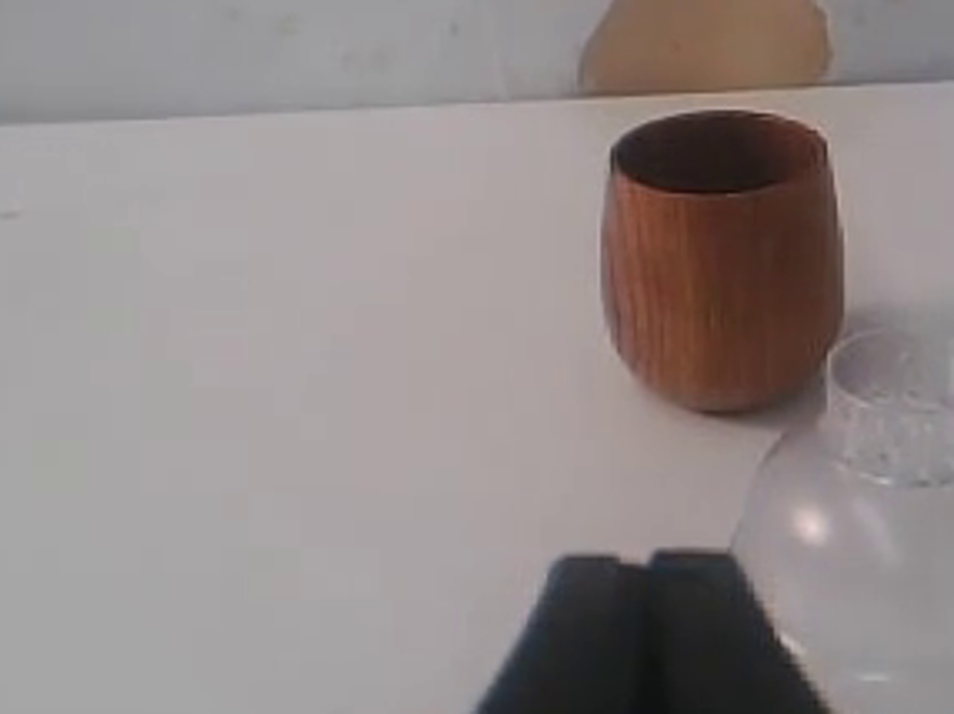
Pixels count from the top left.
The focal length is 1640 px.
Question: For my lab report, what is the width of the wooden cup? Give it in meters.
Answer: 0.072

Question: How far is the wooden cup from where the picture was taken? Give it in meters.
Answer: 0.472

